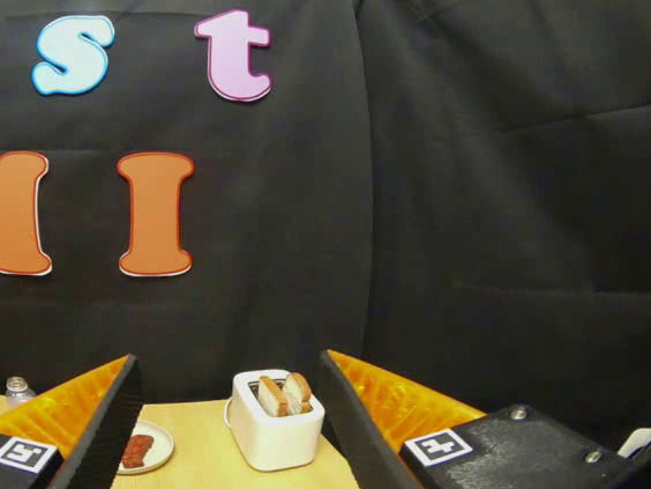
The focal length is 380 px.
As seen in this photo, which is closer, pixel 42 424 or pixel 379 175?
pixel 42 424

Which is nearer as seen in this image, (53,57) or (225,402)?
(53,57)

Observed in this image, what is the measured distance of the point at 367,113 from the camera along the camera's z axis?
3.258 feet

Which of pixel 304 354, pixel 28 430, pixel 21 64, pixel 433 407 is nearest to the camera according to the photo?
pixel 28 430

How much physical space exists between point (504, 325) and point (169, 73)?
98.7cm

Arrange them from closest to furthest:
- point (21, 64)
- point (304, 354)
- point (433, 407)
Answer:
point (433, 407), point (21, 64), point (304, 354)

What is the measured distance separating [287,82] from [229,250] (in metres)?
0.507

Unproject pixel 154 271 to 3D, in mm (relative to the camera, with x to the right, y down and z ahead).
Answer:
(-382, 77, 772)

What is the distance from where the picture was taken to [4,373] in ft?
2.023

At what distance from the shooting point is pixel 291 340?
95.2 centimetres

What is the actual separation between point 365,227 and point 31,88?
941 millimetres

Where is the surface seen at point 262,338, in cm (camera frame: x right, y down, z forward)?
(-14.9, 27.5, 92.0)

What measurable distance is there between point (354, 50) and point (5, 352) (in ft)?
4.432

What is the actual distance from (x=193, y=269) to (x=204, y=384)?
35.9cm

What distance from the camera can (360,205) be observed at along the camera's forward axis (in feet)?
3.281

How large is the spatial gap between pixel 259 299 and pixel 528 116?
78.4cm

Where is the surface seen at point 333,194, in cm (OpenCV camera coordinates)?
(2.1, -14.4, 95.9)

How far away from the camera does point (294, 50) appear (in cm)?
87.0

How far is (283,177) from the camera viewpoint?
2.918ft

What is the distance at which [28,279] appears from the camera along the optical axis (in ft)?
2.063

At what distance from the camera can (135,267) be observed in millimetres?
749

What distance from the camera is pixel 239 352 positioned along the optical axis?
0.904 m
